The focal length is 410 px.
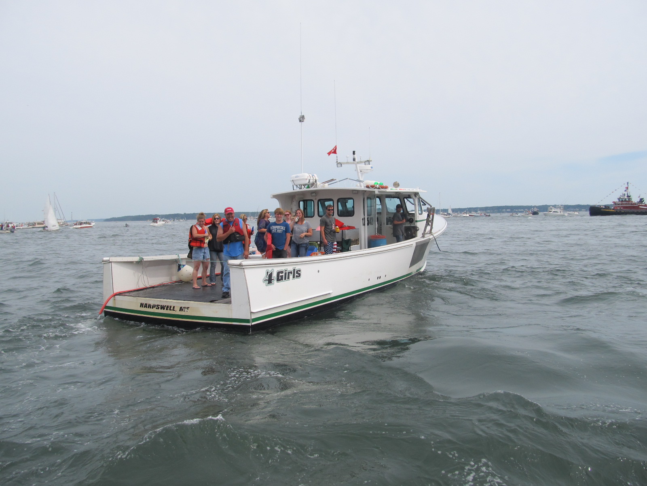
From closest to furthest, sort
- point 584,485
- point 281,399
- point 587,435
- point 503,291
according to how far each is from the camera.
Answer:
point 584,485 < point 587,435 < point 281,399 < point 503,291

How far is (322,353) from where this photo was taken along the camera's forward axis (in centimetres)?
543

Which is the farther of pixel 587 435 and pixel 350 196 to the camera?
pixel 350 196

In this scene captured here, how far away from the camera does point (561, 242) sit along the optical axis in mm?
24438

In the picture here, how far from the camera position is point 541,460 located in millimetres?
2977

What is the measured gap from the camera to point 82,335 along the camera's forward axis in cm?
656

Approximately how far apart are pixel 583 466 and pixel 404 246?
23.6ft

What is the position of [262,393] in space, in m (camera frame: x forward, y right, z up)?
(4.15, -0.62, -1.53)

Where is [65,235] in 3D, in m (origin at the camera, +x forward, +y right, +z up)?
(49.44, -31.42, 0.86)

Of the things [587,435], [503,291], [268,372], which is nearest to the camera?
[587,435]

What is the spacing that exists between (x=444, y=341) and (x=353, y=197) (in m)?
5.11

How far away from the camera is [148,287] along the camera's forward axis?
817cm

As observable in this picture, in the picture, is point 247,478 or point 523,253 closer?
point 247,478

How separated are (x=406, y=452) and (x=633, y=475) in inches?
61.6

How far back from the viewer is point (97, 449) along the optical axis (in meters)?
3.12

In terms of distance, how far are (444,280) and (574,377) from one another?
22.9ft

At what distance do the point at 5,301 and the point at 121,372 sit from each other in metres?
7.05

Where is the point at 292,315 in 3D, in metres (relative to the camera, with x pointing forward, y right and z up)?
(7.00, -0.53, -1.25)

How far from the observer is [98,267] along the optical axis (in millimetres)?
16641

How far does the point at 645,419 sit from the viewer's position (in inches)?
139

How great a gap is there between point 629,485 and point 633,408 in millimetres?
1322

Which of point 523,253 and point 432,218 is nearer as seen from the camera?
point 432,218

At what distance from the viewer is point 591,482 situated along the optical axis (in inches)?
110
